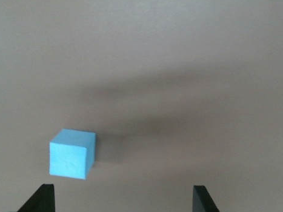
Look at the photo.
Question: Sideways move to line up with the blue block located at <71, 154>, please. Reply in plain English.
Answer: The left-right offset of the blue block located at <71, 154> with respect to the end effector is 10.1 cm to the left.

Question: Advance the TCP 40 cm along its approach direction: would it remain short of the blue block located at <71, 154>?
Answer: No

